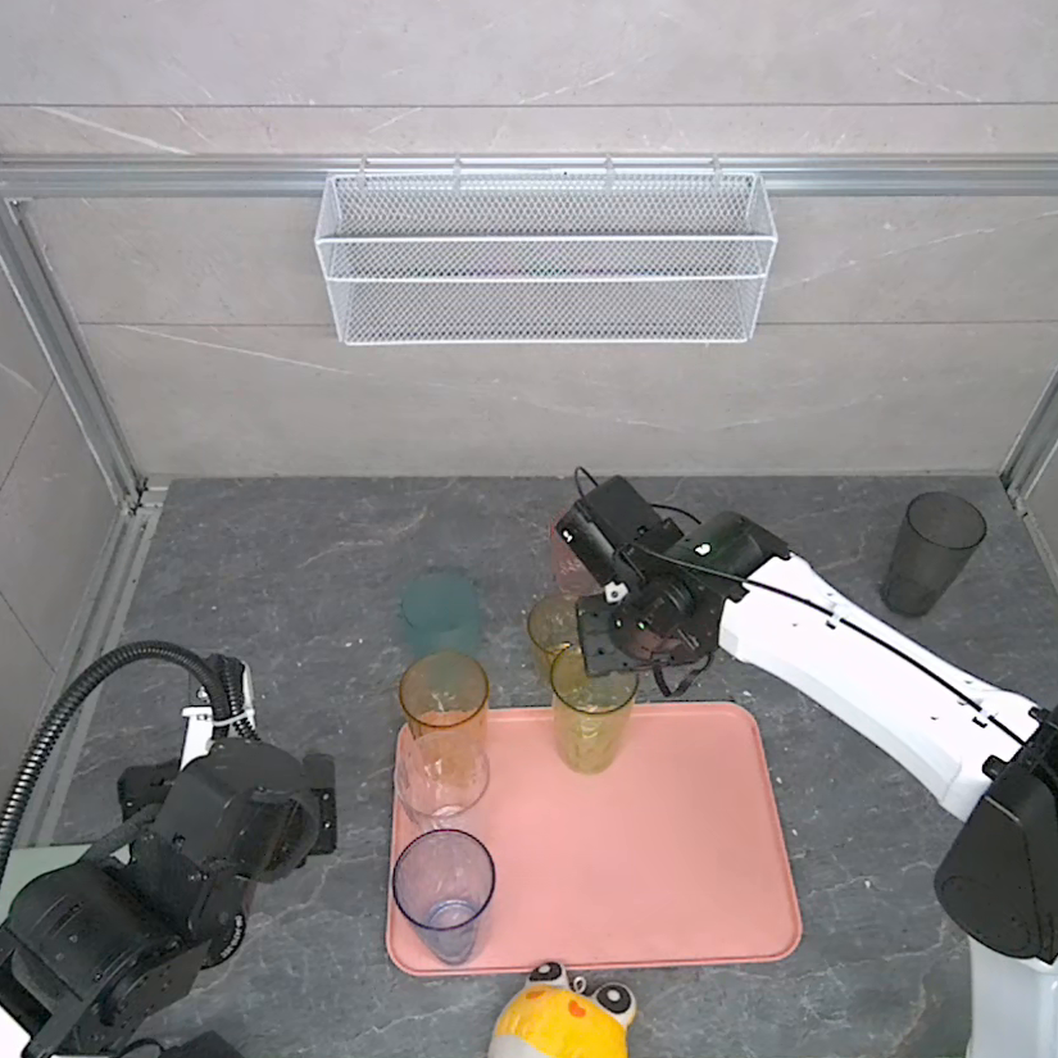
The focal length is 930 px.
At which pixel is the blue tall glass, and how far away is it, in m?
(446, 886), 0.795 m
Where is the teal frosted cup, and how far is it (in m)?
(428, 604), 0.977 m
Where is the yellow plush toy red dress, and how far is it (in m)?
(558, 1048), 0.727 m
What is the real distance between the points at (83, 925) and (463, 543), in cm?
76.0
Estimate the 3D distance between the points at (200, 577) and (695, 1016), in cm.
73.8
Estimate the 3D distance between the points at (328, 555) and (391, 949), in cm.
49.7
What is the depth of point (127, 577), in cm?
116.5
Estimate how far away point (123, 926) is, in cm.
45.4
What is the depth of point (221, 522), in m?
1.19
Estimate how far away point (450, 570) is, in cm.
115.0
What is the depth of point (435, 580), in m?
1.14
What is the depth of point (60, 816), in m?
0.94
